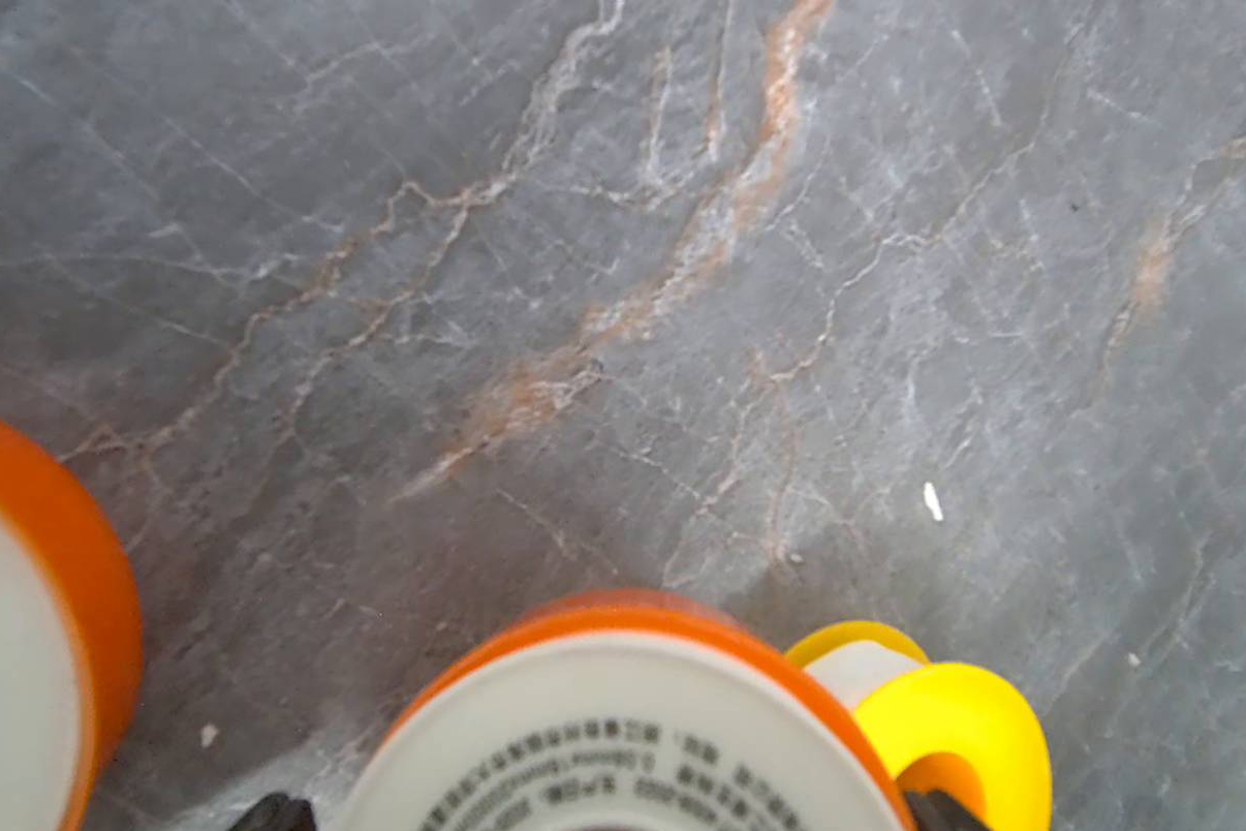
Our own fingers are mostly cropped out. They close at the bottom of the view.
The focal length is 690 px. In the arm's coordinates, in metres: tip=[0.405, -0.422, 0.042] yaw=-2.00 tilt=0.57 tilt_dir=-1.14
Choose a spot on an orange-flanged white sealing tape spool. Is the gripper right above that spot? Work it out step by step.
Orange-flanged white sealing tape spool: pixel (624, 747)
Spot straight below the gripper: (535, 722)
Error right in the image ~ -0.006 m (as if seen from straight overhead; perspective puts the point's pixel right of the landing spot)
Error up in the image ~ 0.020 m (as if seen from straight overhead; perspective puts the point's pixel below the landing spot)
Image right, in the arm's axes = (cos(yaw), sin(yaw)) = (cos(-2.00), sin(-2.00)) = (-0.416, -0.909)
Image up, in the arm's axes = (-sin(yaw), cos(yaw)) = (0.909, -0.416)
Move = error right * image right + error up * image up = -0.006 * (-0.416, -0.909) + 0.020 * (0.909, -0.416) = (0.021, -0.003) m
Target = tip + move = (0.405, -0.422) + (0.021, -0.003) = (0.426, -0.425) m
Length of the move = sqrt(0.021**2 + (-0.003)**2) = 0.021 m
Lined up (within 0.02 m)? 0.021 >= 0.02, so no
